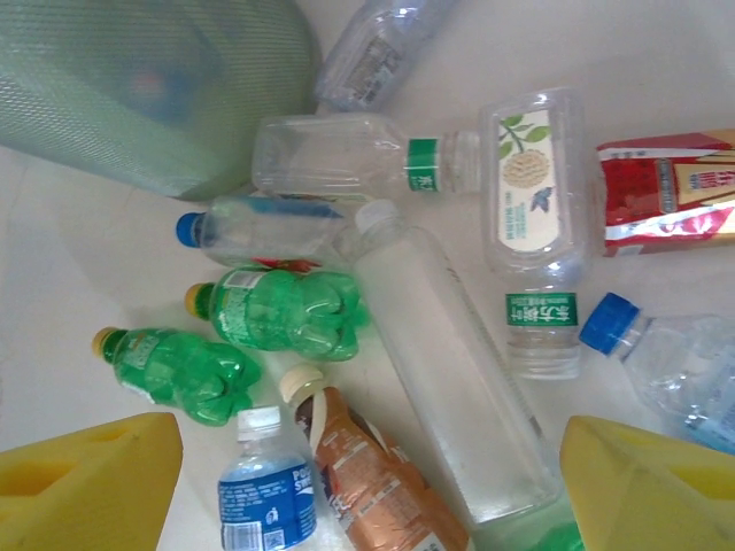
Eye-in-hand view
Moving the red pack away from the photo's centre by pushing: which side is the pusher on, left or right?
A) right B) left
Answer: B
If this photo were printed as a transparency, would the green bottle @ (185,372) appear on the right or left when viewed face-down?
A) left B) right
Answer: B
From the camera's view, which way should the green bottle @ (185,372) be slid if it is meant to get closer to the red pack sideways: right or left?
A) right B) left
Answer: A
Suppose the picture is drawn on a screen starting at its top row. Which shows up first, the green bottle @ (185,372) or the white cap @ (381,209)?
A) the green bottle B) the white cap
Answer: B
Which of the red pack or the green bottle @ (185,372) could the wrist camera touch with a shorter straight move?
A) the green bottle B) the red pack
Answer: B
